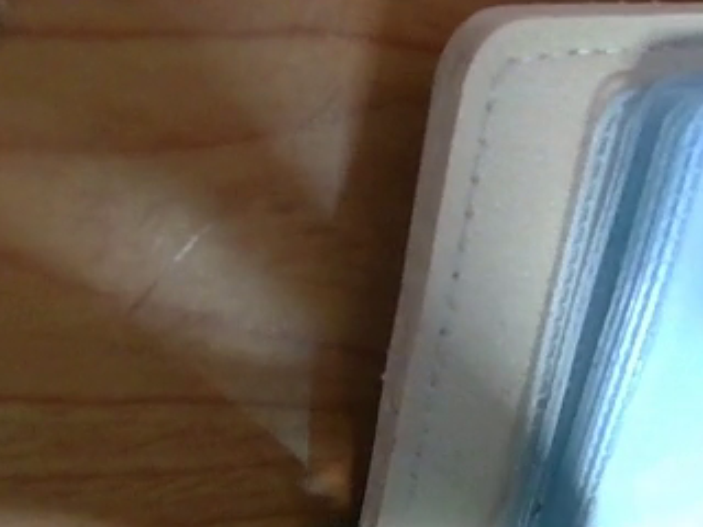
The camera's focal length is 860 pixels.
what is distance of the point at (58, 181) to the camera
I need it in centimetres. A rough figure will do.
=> Around 6 centimetres
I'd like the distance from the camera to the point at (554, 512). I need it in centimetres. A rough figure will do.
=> Around 9 centimetres
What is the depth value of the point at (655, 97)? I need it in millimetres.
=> Around 69 millimetres
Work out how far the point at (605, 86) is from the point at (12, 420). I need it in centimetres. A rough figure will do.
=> Around 5 centimetres
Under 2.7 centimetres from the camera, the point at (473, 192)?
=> No
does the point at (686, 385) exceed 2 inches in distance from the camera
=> Yes
